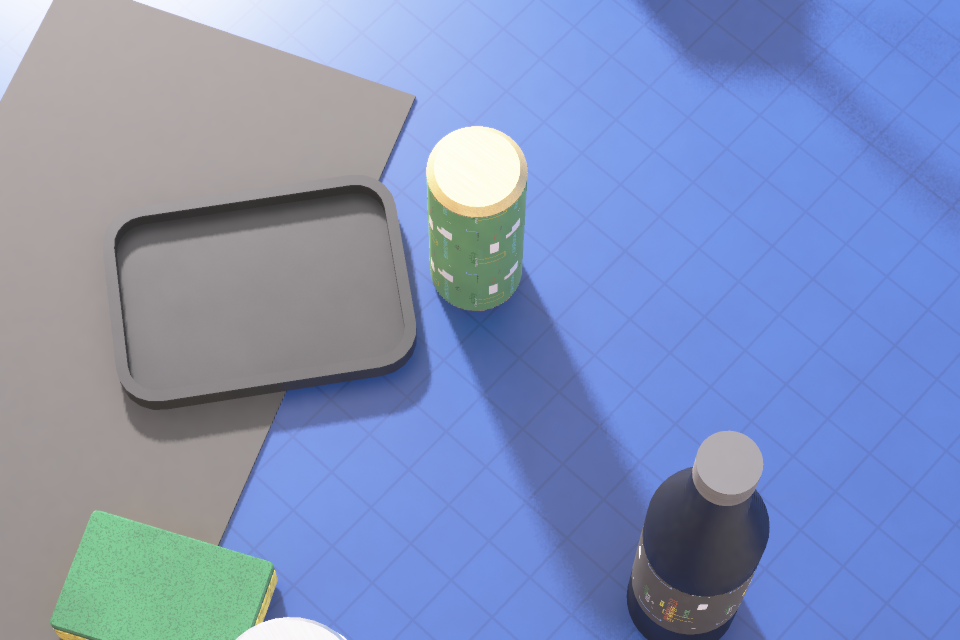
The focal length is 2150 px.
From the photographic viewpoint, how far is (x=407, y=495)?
1191 millimetres

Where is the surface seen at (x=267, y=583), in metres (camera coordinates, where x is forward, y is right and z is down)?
(1.140, -0.113, 0.140)

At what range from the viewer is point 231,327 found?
122.2cm

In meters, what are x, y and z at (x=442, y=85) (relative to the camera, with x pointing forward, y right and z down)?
(1.289, -0.023, -0.141)

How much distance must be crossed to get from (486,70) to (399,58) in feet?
0.174

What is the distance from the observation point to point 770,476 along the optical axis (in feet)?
3.924

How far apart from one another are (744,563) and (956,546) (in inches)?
8.13

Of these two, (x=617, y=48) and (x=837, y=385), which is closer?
(x=837, y=385)

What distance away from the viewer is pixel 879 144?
1.276 m

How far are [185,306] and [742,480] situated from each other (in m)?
0.404

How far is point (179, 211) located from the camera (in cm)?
123.9

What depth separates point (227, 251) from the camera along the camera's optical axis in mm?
1241

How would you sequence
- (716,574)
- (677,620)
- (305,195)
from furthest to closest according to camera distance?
(305,195)
(677,620)
(716,574)

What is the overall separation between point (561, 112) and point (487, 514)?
0.836ft

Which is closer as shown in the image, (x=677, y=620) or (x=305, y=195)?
(x=677, y=620)

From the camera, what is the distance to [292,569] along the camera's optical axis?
46.22 inches

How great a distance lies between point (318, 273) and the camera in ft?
4.054
